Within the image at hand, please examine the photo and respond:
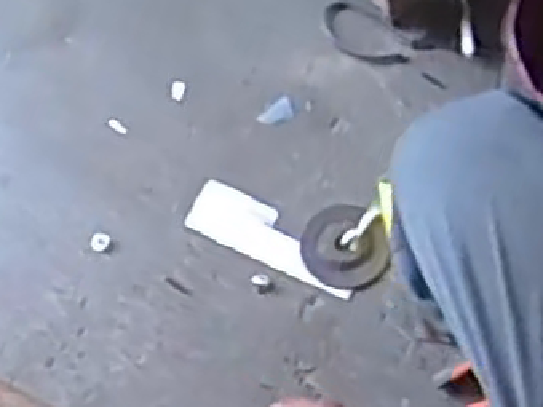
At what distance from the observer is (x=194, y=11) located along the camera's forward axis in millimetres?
984

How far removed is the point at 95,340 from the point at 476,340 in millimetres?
362

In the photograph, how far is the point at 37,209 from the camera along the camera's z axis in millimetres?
924

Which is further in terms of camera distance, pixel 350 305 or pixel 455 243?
pixel 350 305

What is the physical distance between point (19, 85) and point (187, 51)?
6.03 inches

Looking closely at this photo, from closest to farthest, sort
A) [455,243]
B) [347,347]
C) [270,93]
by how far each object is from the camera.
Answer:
[455,243] < [347,347] < [270,93]

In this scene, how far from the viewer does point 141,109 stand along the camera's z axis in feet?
3.13

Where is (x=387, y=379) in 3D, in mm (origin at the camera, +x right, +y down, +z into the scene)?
(91, 138, 828)

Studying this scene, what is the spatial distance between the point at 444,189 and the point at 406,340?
0.790ft

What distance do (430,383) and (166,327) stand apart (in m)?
0.22

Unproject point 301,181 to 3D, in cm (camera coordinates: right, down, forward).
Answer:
(2.6, -1.9, 91.2)

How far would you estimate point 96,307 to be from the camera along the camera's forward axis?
877 millimetres

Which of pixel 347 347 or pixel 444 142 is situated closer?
pixel 444 142

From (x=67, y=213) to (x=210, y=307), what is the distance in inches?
5.92

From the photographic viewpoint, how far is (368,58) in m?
0.95

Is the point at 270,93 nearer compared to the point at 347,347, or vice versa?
the point at 347,347

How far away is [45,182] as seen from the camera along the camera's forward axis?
93.5 centimetres

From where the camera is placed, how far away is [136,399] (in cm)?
84.7

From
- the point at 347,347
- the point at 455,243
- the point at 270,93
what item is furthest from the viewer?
the point at 270,93

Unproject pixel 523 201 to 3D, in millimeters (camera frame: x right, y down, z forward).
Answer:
(144, -1, 602)

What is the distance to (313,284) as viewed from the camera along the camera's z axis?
867 mm

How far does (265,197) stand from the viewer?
908 mm
